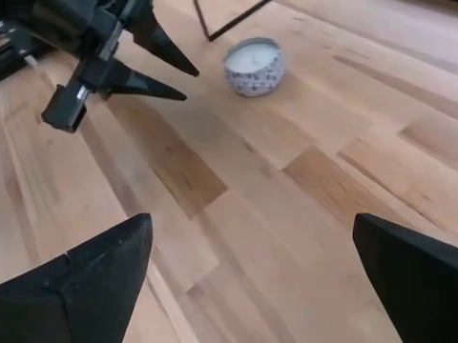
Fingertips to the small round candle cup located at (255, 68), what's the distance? 22.8 cm.
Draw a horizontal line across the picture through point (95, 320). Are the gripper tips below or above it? Above.
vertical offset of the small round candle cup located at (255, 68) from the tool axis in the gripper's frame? 4.5 cm up.
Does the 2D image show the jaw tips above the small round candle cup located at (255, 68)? No.
